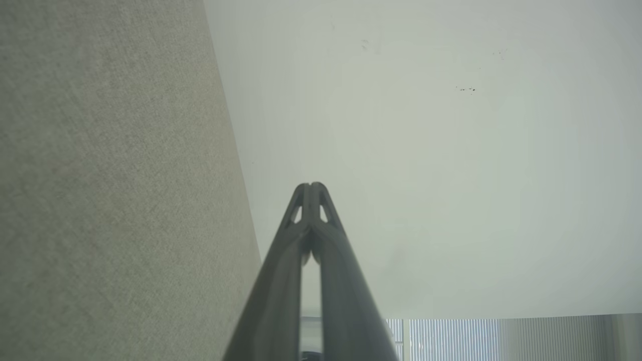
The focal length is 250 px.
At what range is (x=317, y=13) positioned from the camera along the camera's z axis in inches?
18.98

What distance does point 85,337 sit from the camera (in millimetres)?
132

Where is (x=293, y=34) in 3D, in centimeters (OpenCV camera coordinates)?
(-5.4, -28.2, 50.0)

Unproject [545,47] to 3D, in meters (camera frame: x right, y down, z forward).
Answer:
(0.465, -0.256, 0.481)

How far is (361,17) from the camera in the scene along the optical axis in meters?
0.479

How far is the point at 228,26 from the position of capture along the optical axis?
512 mm

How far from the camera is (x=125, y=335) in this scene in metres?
0.160

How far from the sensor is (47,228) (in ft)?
0.377

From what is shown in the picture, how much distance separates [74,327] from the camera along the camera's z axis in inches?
4.96

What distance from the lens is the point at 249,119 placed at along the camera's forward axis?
23.68 inches

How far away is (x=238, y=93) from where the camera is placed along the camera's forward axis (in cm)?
57.9
